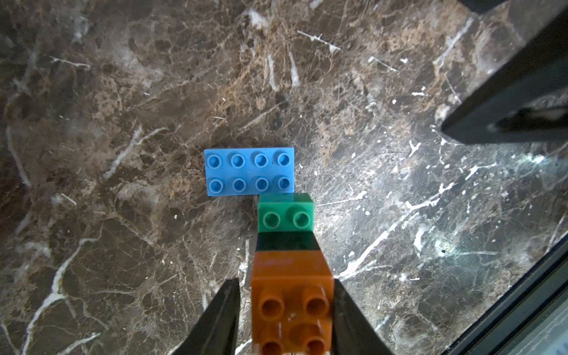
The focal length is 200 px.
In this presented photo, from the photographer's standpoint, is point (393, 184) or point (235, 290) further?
point (393, 184)

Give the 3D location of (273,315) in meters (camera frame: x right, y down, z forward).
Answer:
(-0.003, 0.046, 0.071)

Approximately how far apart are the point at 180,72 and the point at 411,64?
0.18m

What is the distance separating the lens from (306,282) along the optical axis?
7.4 centimetres

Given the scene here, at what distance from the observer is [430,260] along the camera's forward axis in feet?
0.64

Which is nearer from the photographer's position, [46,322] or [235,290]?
[235,290]

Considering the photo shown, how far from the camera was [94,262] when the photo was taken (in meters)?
0.17

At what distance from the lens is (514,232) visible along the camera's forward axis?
19.7cm

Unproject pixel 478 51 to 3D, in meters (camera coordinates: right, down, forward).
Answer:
(0.161, -0.096, 0.162)

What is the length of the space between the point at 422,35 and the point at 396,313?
0.782 feet

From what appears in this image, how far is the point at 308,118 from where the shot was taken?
0.16 m

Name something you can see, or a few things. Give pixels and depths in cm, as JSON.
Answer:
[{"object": "light blue oblong brick", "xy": [248, 172], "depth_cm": 14.3}, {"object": "orange brick", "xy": [292, 277], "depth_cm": 7.4}]

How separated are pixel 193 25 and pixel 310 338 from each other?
18.6cm

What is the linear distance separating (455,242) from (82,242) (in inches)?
13.11

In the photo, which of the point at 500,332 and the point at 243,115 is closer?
the point at 243,115

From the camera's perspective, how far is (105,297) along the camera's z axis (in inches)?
6.74

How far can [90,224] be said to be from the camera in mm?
160

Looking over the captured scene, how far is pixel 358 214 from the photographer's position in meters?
0.18
